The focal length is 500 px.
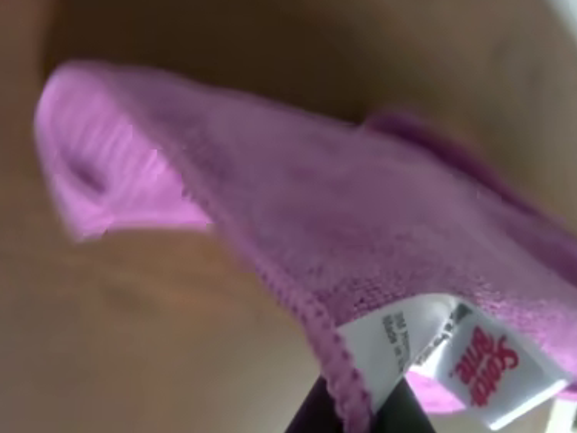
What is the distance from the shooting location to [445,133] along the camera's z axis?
413 millimetres

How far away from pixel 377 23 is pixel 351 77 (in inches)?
1.67

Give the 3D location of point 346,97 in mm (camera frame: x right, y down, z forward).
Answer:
(39, -78, 327)

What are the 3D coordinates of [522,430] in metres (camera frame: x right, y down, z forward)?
(0.373, 0.343, 0.759)

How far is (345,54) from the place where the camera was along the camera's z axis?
12.44 inches

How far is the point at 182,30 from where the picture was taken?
0.801 feet

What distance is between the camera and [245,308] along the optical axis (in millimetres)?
315

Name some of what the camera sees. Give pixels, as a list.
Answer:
- cloth (370, 221)

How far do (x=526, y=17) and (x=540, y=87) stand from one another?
90 mm

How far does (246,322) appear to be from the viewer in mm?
319

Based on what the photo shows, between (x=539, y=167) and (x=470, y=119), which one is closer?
(x=470, y=119)

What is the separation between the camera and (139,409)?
283 mm

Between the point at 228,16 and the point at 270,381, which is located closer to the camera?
the point at 228,16

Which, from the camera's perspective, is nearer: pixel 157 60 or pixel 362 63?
pixel 157 60

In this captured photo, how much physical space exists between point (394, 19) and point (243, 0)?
125 mm

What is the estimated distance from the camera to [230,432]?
0.333 metres

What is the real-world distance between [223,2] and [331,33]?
3.03 inches

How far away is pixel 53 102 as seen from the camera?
8.41 inches
